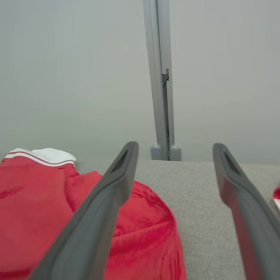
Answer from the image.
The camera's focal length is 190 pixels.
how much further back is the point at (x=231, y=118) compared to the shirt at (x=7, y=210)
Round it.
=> 0.26 m
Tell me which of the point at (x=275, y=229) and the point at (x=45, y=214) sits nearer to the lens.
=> the point at (x=275, y=229)
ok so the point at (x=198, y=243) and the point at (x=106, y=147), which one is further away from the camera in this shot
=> the point at (x=106, y=147)
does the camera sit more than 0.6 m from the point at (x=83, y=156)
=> yep
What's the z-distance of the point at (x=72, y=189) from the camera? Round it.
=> 0.31 m
